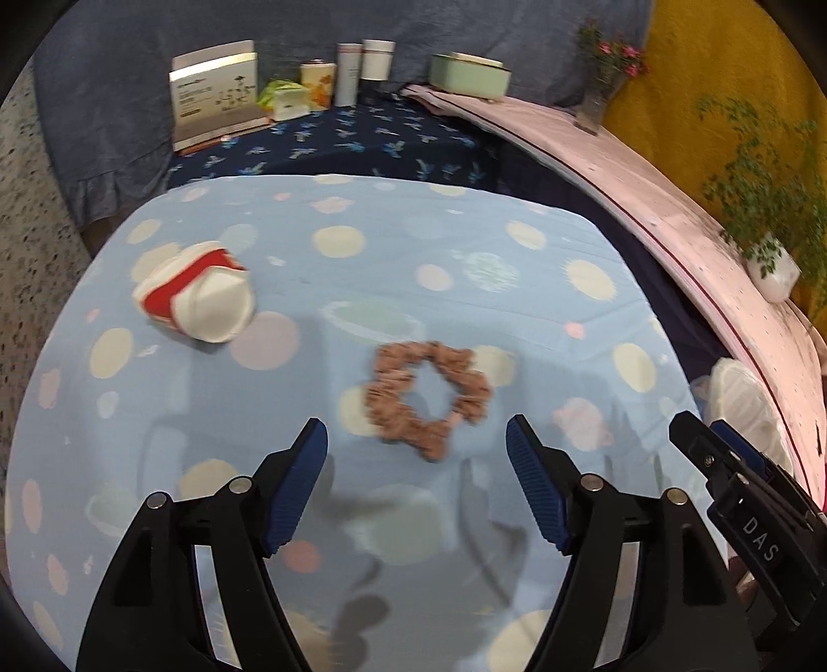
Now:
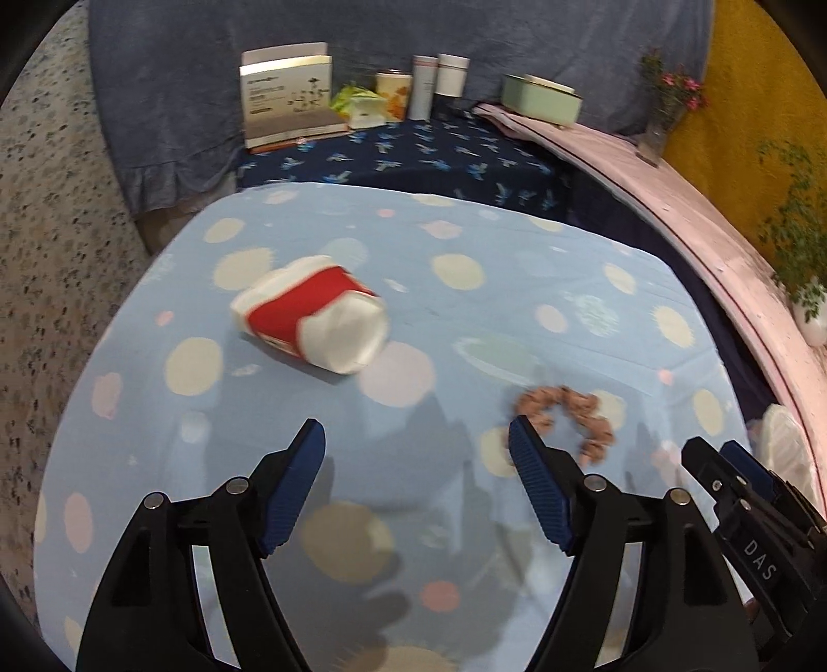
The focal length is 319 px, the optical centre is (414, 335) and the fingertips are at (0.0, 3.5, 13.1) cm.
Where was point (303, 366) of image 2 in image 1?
[188, 341]
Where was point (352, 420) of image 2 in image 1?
[222, 385]
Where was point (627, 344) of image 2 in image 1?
[526, 298]
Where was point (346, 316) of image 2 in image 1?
[206, 289]
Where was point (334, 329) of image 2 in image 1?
[196, 302]
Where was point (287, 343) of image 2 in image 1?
[170, 320]
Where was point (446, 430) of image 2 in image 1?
[306, 390]
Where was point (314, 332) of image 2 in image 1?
[181, 307]
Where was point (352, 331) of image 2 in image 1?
[216, 303]
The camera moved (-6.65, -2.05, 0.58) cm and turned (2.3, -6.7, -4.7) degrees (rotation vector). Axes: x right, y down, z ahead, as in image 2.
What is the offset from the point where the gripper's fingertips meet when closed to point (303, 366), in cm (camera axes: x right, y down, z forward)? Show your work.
Same point in image 1: (188, 341)
Lens distortion: too large to triangulate
Depth ≈ 20.0 cm
Right of the camera ≈ -7.3 cm
Down from the camera ≈ 2.1 cm
From the fingertips = (right, down, depth) - fingertips = (-7.3, 2.1, 20.0) - (0.0, 3.5, 13.1) = (-7.3, -1.4, 6.9) cm
If I closed now, would that point be between the fingertips? no
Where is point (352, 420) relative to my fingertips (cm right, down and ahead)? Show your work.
Same point in image 1: (222, 385)
Lens distortion: too large to triangulate
Depth ≈ 18.1 cm
Right of the camera ≈ -3.7 cm
Down from the camera ≈ 5.0 cm
From the fingertips = (right, down, depth) - fingertips = (-3.7, 5.0, 18.1) - (0.0, 3.5, 13.1) = (-3.7, 1.5, 5.0) cm
If I closed now, would that point be between the fingertips? no
